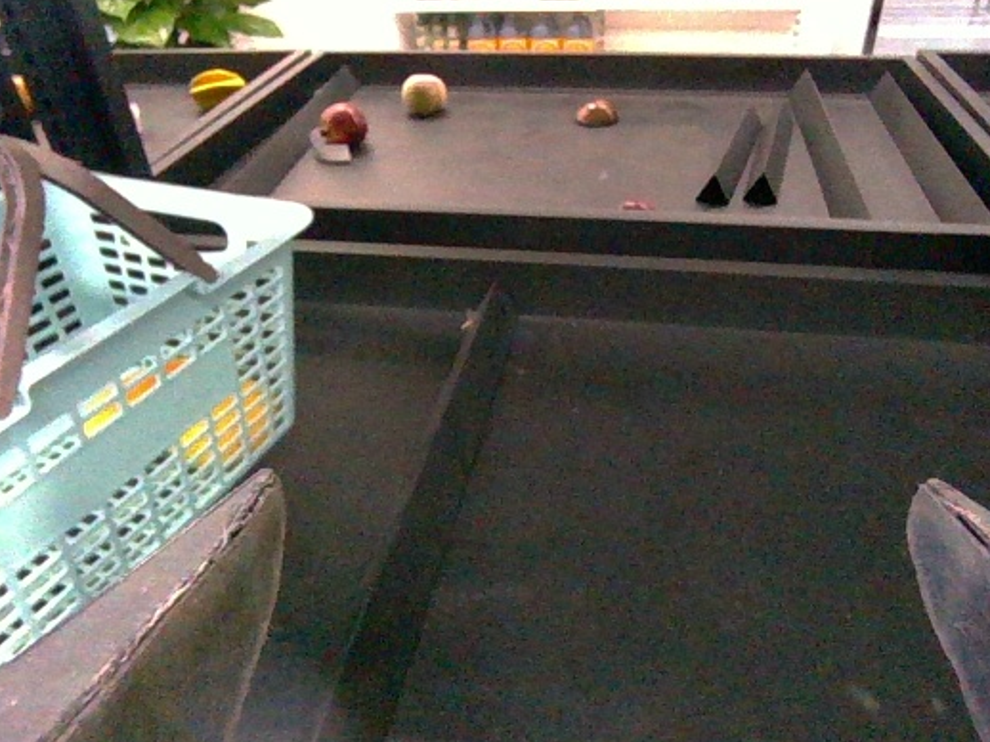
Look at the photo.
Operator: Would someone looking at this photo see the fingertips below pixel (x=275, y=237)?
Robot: yes
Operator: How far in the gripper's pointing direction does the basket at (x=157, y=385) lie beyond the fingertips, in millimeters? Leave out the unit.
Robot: 302
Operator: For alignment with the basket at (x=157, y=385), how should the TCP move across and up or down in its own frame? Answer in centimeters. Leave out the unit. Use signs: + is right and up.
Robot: -23.5, -18.6
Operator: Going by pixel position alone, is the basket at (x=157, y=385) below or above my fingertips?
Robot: above
